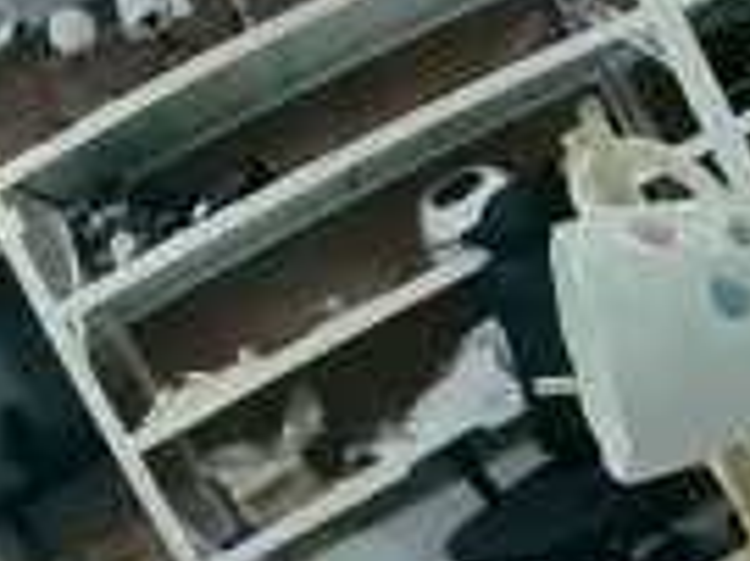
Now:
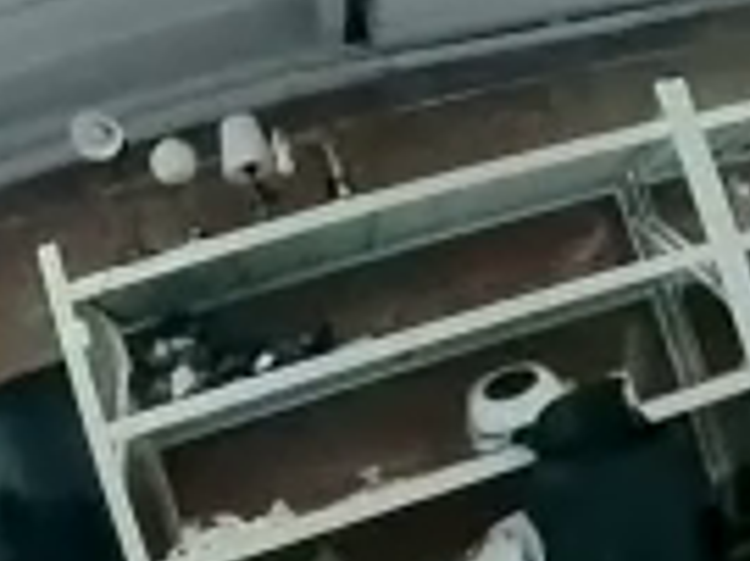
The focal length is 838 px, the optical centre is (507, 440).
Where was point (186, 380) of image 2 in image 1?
[126, 245]
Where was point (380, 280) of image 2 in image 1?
[310, 111]
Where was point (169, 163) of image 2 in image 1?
[68, 34]
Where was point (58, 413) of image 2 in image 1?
[16, 310]
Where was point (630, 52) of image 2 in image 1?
out of view
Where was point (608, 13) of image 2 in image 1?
out of view
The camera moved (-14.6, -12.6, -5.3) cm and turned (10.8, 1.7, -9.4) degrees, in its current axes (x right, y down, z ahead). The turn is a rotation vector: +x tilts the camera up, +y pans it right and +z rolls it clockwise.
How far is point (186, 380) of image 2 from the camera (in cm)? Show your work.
Match in image 1: (126, 245)
Lens distortion: too large to triangulate
Estimated depth ≈ 230.8 cm
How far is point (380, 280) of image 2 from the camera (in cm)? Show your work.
Match in image 1: (310, 111)
Lens distortion: too large to triangulate
Estimated depth ≈ 296.7 cm
